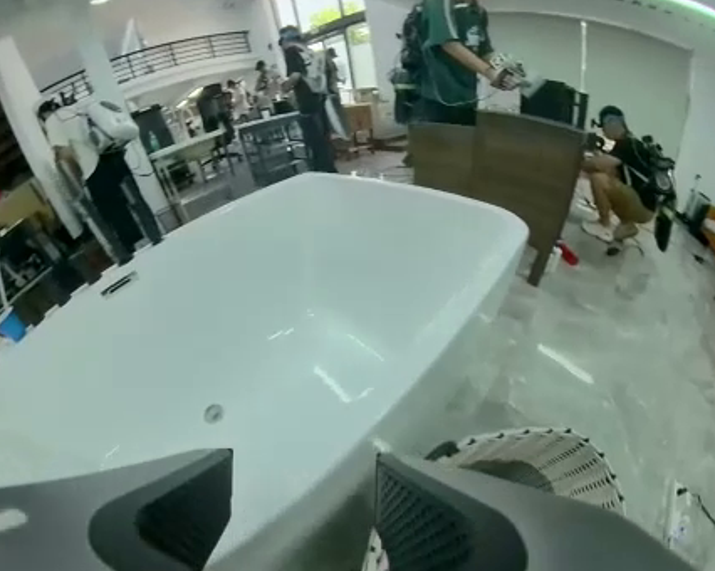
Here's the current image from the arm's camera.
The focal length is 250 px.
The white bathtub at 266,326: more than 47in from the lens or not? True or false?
false
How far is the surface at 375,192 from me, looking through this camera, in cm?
68.9cm
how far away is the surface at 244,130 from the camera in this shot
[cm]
256.6cm
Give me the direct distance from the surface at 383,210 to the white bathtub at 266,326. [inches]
20.1in
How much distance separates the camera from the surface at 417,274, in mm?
663mm
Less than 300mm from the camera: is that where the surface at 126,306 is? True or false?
false
